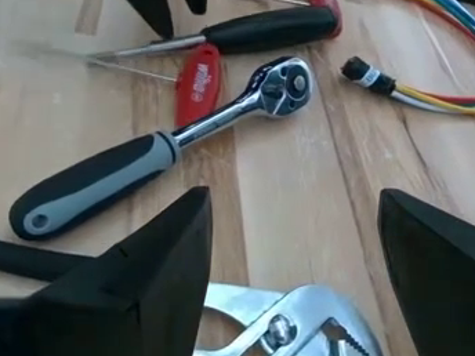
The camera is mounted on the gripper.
What's the biggest dimension of the grey-and-black tool handle @ (x=75, y=193), in m? Use a full sentence.
=> End to end, the grey-and-black tool handle @ (x=75, y=193) spans about 0.082m.
How much jaw opening does the grey-and-black tool handle @ (x=75, y=193) require, in m? Use a full sentence.
=> A grasp on the grey-and-black tool handle @ (x=75, y=193) requires a jaw opening of about 0.024m.
